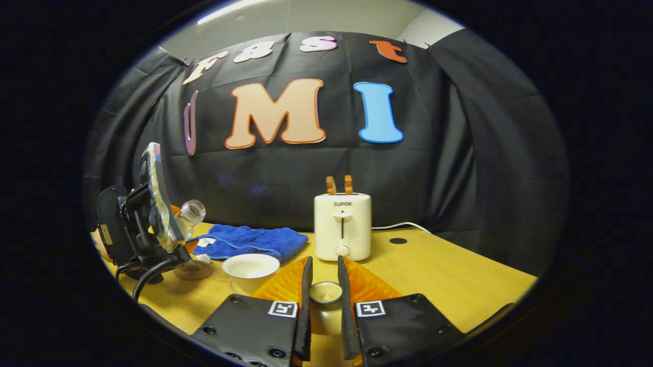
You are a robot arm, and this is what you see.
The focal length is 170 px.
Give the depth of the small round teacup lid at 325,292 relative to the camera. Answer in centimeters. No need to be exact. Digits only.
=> 9
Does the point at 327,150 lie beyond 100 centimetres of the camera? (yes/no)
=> No.
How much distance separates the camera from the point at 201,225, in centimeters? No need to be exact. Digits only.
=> 57
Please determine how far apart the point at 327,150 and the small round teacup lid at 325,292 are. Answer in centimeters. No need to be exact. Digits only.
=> 52
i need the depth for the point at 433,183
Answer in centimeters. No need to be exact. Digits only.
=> 55
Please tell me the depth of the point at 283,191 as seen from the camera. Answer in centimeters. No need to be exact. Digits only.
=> 58
